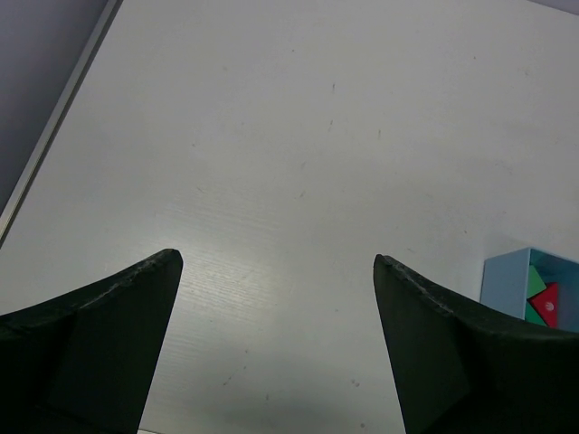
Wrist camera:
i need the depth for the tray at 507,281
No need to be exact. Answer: 38 cm.
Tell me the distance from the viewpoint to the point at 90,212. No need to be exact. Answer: Around 38 cm.
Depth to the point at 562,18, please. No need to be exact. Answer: The camera is 56 cm from the point at 562,18.
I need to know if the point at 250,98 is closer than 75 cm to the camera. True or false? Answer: true
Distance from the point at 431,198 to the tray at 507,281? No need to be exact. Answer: I'd say 12 cm.
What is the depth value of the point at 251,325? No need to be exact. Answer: Depth: 37 cm.
